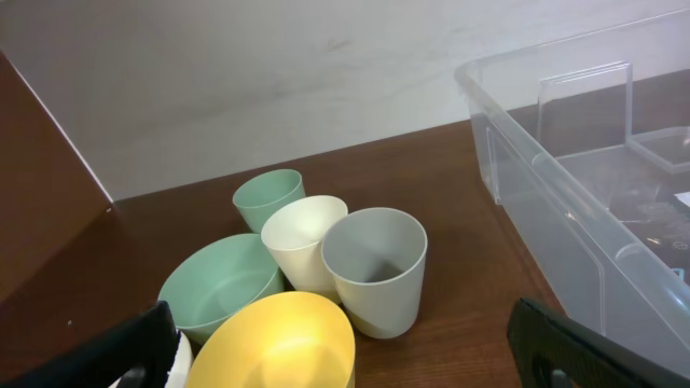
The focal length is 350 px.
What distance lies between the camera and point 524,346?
8.9 centimetres

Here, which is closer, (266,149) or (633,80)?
(633,80)

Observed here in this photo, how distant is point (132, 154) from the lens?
2.148 ft

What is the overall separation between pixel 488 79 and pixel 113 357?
0.427 meters

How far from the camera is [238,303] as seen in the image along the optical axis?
0.356m

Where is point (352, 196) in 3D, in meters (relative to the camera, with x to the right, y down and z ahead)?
(0.008, 0.003, 0.480)

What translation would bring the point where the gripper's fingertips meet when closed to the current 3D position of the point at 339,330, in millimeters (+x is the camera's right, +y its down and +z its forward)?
(-5, 68, 166)

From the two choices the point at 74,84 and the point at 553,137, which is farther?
the point at 74,84

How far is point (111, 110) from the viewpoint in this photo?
61.3cm

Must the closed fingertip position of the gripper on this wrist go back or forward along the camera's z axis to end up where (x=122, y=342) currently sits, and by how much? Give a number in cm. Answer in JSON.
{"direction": "back", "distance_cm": 2.2}

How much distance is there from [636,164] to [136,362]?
0.456 metres

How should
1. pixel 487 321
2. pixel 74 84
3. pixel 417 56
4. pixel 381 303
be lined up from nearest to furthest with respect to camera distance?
pixel 381 303, pixel 487 321, pixel 417 56, pixel 74 84

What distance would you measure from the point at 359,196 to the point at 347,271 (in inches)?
8.07

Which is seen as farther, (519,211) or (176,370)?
(519,211)

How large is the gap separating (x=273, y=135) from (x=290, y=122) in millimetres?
41

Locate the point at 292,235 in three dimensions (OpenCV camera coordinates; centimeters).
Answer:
(-5.0, 3.8, 32.9)

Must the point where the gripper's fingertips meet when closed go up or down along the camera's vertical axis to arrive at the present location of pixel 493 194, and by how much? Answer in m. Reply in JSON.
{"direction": "up", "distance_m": 0.034}

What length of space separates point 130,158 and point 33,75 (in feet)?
0.637

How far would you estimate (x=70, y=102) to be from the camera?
1.999ft

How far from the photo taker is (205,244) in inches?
18.76

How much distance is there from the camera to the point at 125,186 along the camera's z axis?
2.266 feet

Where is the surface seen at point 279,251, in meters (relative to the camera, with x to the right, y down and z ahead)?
(-0.052, 0.045, 0.276)

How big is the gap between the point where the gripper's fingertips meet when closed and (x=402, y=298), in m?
0.146

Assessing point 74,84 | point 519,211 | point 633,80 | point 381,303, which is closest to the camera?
point 381,303

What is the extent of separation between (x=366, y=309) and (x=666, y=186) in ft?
1.001

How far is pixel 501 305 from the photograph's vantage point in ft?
0.905

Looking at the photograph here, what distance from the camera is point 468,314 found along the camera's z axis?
0.277 m
